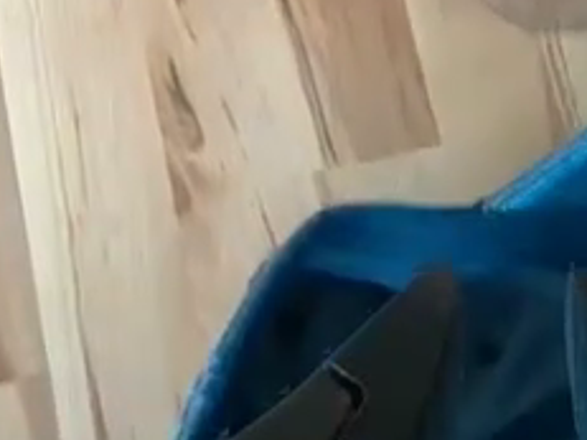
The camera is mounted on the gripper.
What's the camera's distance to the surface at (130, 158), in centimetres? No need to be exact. approximately 27 cm
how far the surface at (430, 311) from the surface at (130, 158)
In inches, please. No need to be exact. approximately 8 in
